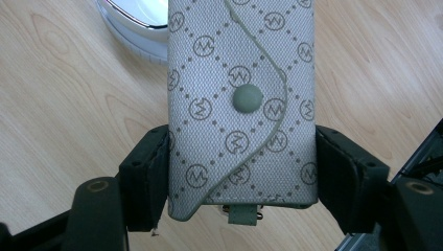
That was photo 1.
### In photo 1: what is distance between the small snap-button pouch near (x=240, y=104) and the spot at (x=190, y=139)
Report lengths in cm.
around 2.1 centimetres

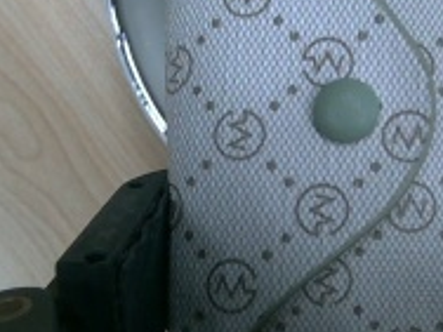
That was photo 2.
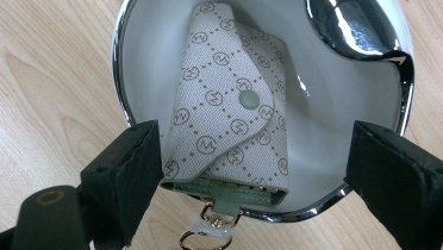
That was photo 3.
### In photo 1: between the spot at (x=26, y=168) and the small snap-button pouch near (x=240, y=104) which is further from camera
the spot at (x=26, y=168)

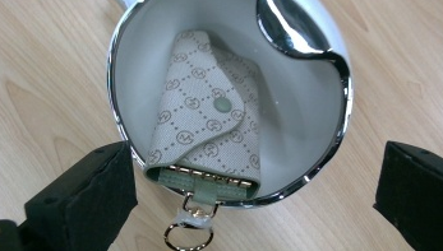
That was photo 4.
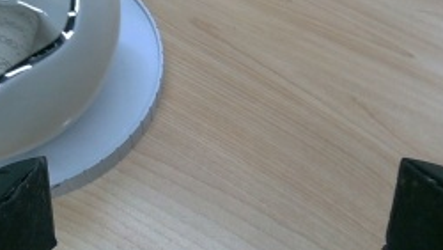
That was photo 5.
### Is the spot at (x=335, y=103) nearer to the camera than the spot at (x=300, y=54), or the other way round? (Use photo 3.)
the spot at (x=335, y=103)

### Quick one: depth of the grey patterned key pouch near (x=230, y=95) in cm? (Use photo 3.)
around 10.6 centimetres

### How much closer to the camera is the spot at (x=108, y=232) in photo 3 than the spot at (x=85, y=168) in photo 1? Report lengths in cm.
14.3 centimetres

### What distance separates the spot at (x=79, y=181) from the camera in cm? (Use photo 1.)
around 20.7 centimetres

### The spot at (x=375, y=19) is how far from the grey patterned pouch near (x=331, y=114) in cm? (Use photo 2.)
around 1.7 centimetres

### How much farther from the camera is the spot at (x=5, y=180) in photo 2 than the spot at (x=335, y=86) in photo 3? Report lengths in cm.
6.7 centimetres

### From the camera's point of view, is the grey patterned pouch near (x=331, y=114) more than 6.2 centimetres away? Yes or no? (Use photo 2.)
yes

